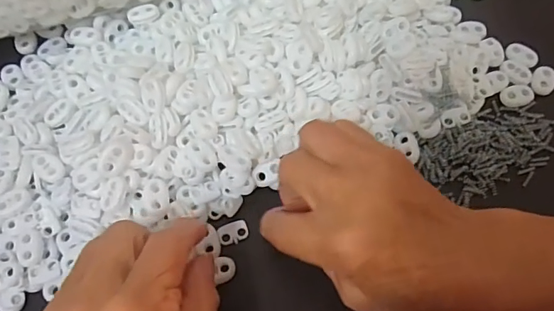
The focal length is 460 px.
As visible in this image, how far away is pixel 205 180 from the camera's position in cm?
29.0

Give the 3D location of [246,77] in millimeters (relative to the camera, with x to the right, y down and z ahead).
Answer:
(-19, -49, 291)

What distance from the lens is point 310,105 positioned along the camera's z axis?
0.290 m

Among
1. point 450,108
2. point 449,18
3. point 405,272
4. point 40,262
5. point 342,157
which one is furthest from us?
point 449,18

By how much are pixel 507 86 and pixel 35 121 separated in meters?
0.323

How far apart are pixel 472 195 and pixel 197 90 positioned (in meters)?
0.186

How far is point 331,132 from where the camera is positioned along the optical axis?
24.1cm

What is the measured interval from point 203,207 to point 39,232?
0.099 m

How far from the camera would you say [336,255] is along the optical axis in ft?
0.670

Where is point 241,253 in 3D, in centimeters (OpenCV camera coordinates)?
(-2.2, 6.0, 28.1)

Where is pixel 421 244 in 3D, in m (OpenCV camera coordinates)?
(0.065, 0.040, 0.207)

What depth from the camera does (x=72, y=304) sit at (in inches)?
7.26

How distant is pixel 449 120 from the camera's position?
0.300 meters

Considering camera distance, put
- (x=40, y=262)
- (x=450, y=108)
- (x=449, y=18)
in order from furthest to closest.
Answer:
(x=449, y=18) → (x=450, y=108) → (x=40, y=262)

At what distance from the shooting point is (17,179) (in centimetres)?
29.0

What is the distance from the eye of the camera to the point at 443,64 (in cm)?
31.4

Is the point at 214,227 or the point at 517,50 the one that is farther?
the point at 517,50

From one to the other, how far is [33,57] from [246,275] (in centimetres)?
22.6

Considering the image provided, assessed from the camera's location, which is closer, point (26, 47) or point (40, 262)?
point (40, 262)

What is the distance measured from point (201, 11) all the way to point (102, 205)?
151 mm

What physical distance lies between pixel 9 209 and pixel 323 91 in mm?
209

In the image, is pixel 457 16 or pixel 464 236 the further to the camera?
pixel 457 16

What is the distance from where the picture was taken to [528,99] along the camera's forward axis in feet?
1.040
